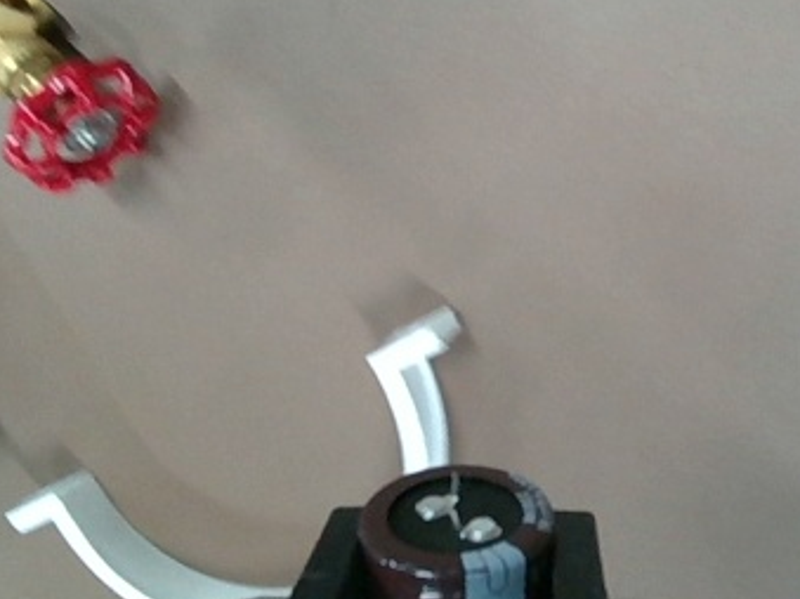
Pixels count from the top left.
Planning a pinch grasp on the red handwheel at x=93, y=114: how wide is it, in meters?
I'd put it at 0.048 m.
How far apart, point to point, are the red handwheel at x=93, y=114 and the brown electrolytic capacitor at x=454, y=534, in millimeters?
It's about 215 mm.
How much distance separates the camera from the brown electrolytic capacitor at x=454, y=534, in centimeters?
That's 13.9 cm.
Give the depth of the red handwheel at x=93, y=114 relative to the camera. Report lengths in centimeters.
29.1 cm from the camera.
